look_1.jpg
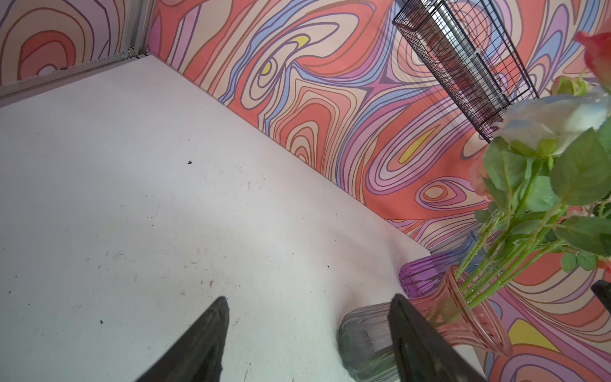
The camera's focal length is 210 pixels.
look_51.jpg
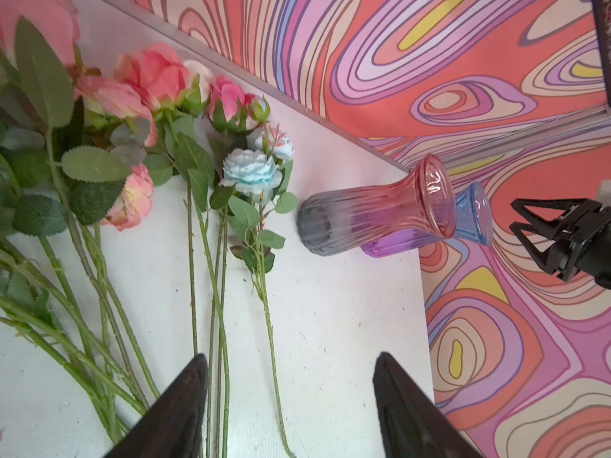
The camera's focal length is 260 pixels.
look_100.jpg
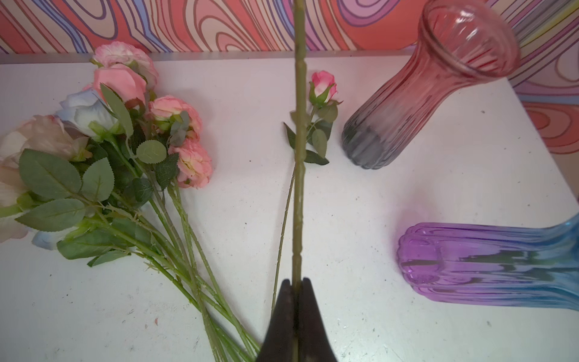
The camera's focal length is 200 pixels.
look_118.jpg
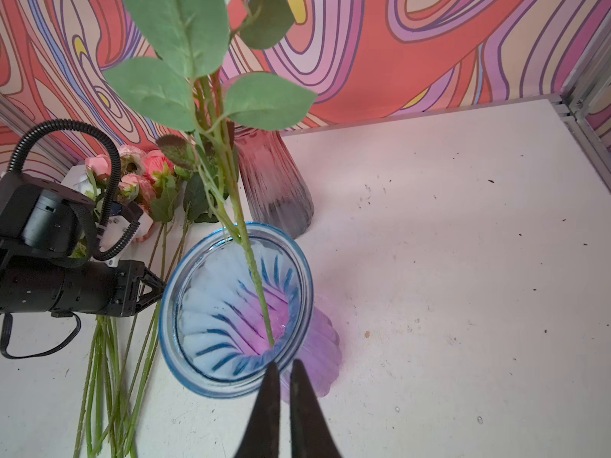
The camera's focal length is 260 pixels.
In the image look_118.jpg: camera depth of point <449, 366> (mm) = 308
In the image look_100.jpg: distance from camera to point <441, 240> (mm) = 262
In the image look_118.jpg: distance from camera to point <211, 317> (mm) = 180
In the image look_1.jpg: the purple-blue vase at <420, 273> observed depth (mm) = 568
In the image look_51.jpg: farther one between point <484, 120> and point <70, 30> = point <484, 120>
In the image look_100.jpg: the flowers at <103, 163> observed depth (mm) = 265
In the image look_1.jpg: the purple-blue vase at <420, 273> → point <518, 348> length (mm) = 385
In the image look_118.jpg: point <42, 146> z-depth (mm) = 640
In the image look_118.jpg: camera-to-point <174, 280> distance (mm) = 166
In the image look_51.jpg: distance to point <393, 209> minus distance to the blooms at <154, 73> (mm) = 88
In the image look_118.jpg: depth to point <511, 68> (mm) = 480
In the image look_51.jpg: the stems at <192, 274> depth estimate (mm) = 289
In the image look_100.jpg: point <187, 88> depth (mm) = 375
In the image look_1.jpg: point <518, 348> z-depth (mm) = 619
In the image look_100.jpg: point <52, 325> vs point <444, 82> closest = point <444, 82>
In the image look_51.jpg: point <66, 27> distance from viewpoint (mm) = 170
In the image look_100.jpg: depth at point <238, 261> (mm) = 299
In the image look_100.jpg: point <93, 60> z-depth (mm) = 329
